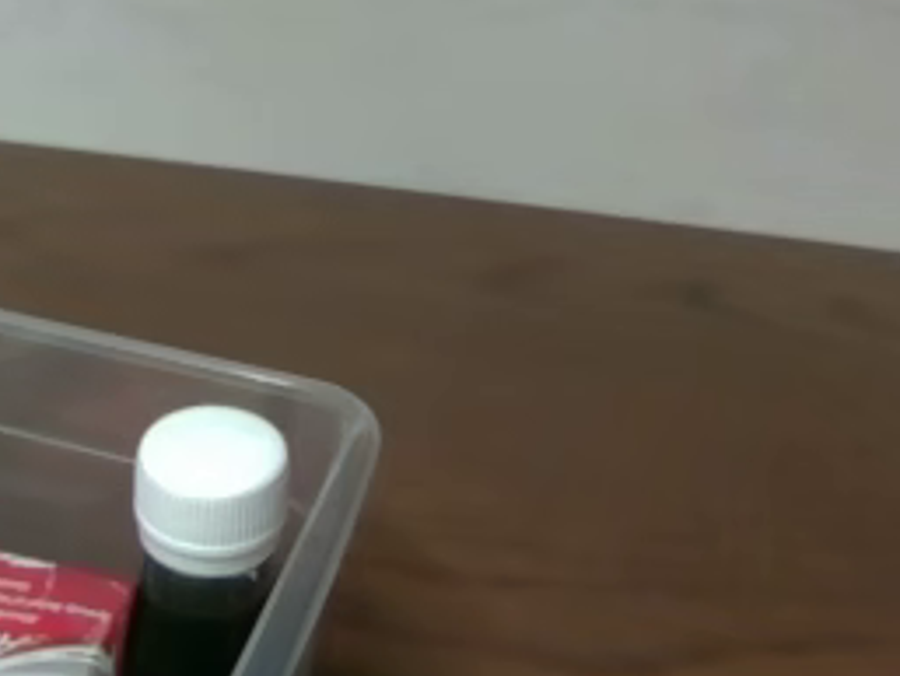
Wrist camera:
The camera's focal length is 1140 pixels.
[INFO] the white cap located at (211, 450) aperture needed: 2.8 cm
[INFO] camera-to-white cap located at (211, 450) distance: 21.6 cm
